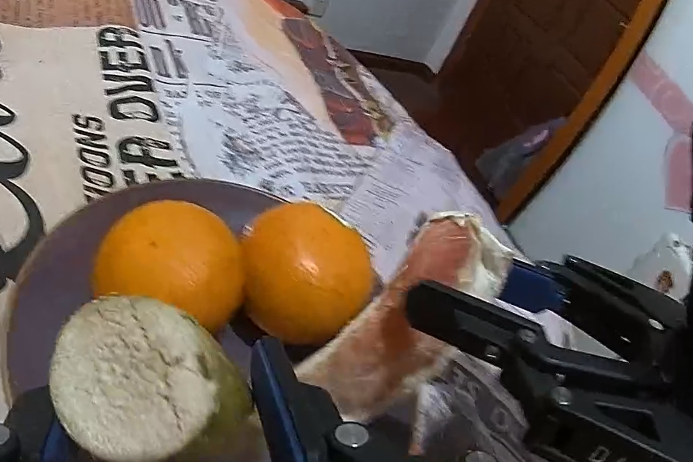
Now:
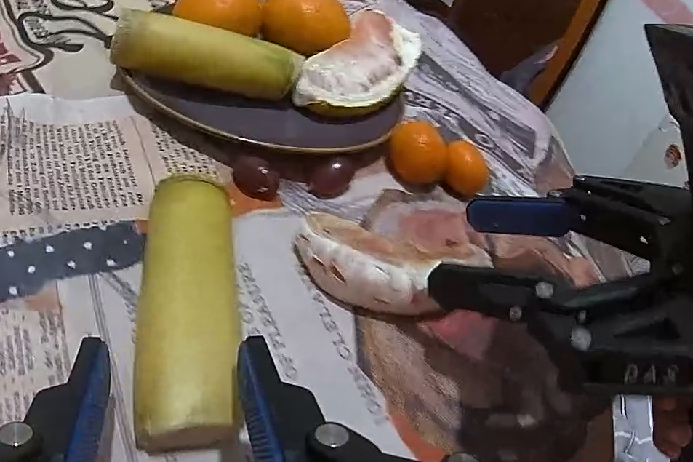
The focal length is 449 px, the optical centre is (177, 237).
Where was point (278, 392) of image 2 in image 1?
on the gripper
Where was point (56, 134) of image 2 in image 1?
out of view
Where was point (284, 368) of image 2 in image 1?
out of view
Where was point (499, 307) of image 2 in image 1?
moved
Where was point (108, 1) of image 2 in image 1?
[23, 155]
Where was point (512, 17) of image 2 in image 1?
[500, 91]
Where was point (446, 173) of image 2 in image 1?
out of view
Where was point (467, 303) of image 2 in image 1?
moved
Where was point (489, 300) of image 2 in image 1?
moved
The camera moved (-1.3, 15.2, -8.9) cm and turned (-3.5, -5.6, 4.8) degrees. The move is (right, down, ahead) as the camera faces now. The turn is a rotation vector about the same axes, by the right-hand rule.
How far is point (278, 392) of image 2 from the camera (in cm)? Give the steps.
Match in image 1: it moves with the camera, so can't triangulate
Estimated depth ≈ 9.2 cm
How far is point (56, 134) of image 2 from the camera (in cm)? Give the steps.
Match in image 1: out of view, so can't triangulate
Estimated depth ≈ 23.1 cm
